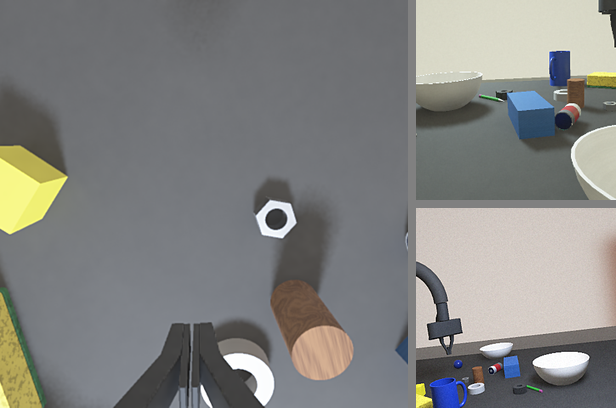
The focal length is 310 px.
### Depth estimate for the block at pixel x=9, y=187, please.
Somewhere near 7.4 inches.

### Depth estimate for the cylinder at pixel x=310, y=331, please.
Somewhere near 7.2 inches.

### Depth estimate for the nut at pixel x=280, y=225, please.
Somewhere near 8.8 inches.

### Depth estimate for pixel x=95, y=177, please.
Somewhere near 8.8 inches.

